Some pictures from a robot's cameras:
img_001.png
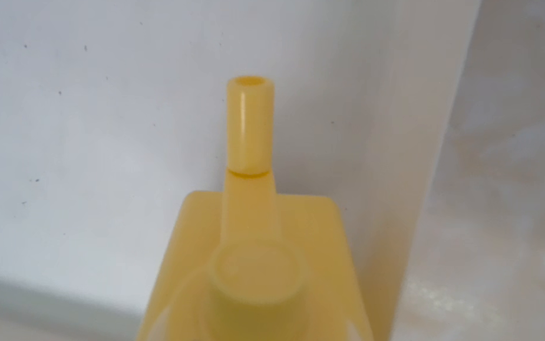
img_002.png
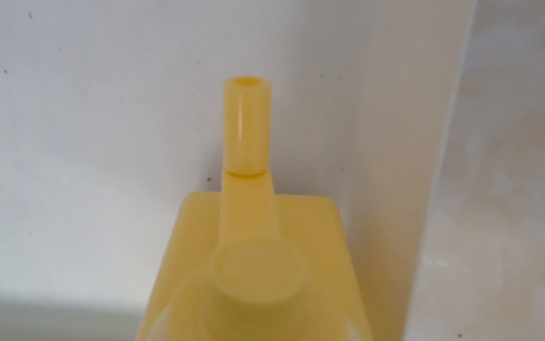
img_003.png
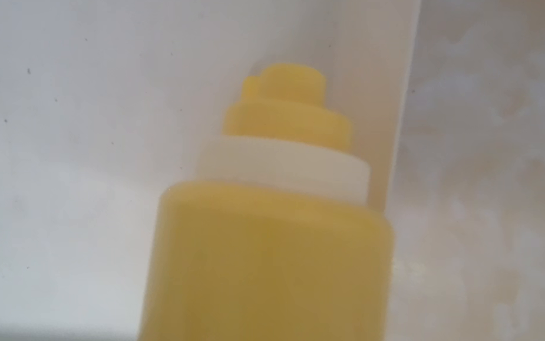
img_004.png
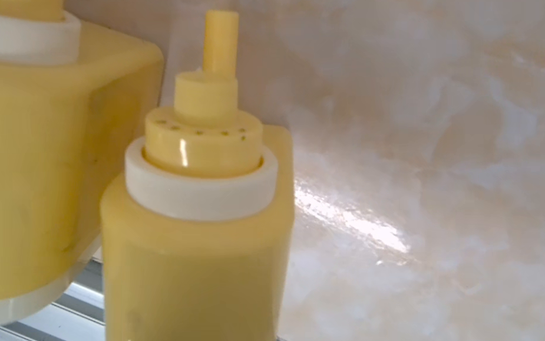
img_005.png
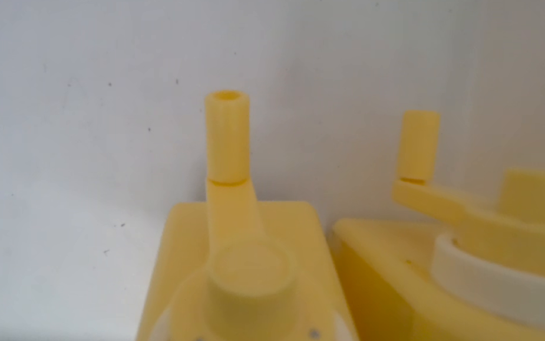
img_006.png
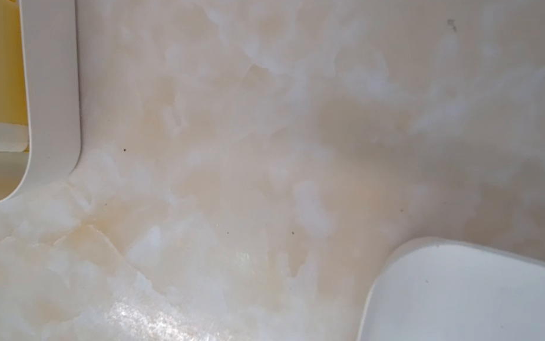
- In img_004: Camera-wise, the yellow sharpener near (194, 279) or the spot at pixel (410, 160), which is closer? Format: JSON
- {"result": "yellow sharpener near (194, 279)"}
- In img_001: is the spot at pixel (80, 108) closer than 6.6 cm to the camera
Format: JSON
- {"result": false}
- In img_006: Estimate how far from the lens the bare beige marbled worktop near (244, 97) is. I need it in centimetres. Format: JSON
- {"result_cm": 18.8}
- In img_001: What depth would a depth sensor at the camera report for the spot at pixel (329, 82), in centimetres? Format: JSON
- {"result_cm": 13.4}
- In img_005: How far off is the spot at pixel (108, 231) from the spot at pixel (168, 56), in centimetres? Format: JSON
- {"result_cm": 6.3}
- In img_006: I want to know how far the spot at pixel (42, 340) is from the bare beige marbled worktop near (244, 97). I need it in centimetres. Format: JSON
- {"result_cm": 17.5}
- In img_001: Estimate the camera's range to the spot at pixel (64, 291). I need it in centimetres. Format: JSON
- {"result_cm": 15.5}
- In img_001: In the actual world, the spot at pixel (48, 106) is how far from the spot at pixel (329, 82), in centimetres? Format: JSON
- {"result_cm": 10.2}
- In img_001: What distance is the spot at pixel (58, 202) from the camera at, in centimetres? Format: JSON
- {"result_cm": 14.8}
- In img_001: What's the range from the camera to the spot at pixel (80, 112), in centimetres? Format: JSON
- {"result_cm": 14.2}
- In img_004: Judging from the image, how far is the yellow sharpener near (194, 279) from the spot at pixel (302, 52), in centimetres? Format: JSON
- {"result_cm": 9.3}
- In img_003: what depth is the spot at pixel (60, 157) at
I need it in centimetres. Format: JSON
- {"result_cm": 13.5}
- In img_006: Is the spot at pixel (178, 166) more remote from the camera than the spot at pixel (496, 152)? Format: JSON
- {"result": true}
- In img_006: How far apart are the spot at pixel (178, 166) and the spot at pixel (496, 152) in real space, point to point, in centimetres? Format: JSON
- {"result_cm": 14.0}
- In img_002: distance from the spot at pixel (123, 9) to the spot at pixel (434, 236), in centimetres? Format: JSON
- {"result_cm": 12.1}
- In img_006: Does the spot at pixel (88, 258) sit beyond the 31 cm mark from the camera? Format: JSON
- {"result": false}
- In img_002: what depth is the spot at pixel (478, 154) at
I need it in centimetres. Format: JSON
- {"result_cm": 13.3}
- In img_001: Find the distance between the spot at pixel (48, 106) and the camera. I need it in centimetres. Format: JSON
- {"result_cm": 14.3}
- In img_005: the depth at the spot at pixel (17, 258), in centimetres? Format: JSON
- {"result_cm": 13.9}
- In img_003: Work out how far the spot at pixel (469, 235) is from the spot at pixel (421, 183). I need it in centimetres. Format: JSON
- {"result_cm": 2.7}
